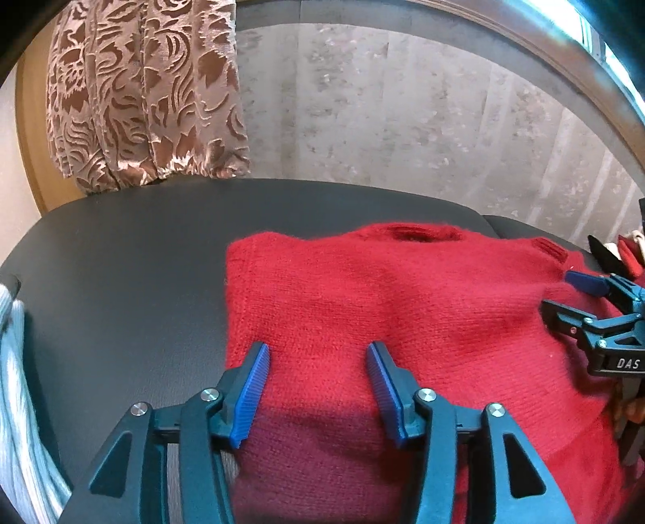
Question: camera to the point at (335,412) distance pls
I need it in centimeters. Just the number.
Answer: 9.2

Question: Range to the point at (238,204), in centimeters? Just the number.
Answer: 24.3

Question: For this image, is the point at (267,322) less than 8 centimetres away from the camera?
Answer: nope

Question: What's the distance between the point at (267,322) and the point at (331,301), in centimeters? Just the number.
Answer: 3.5

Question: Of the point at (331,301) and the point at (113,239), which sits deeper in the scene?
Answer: point at (113,239)

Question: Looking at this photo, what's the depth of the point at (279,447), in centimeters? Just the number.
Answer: 8.6

